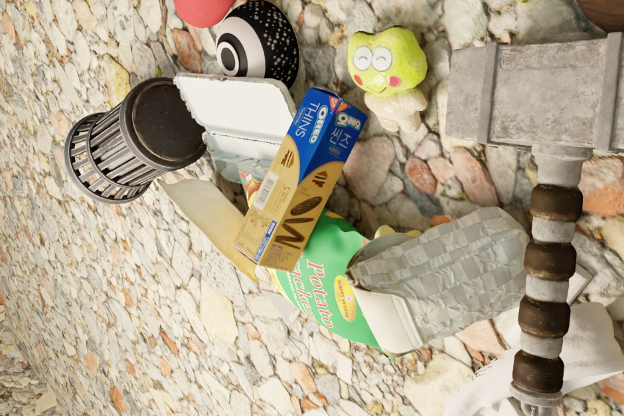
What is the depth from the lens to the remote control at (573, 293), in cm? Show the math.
Edges: (503, 337), (590, 273)
Physical size across the view ~ 10.7 cm
Apparent size = sqrt((590 - 503)**2 + (337 - 273)**2) = 108 px
Focal length ~ 610 px
Distance from the camera = focal length * physical size / apparent size = 610 * 10.7 / 108 = 60.4 cm
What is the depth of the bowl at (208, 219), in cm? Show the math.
Edges: (159, 181), (257, 281)
Physical size across the view ~ 20.9 cm
Apparent size = sqrt((257 - 159)**2 + (281 - 181)**2) = 140 px
Distance from the camera = focal length * physical size / apparent size = 610 * 20.9 / 140 = 91.1 cm
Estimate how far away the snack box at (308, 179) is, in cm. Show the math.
Edges: (341, 97), (257, 264)
Physical size across the view ~ 21.2 cm
Apparent size = sqrt((341 - 257)**2 + (264 - 97)**2) = 187 px
Distance from the camera = focal length * physical size / apparent size = 610 * 21.2 / 187 = 69.2 cm
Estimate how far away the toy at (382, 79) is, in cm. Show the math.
Edges: (394, 25), (394, 132)
Physical size across the view ~ 11.0 cm
Apparent size = 132 - 25 = 107 px
Distance from the camera = focal length * physical size / apparent size = 610 * 11.0 / 107 = 62.7 cm
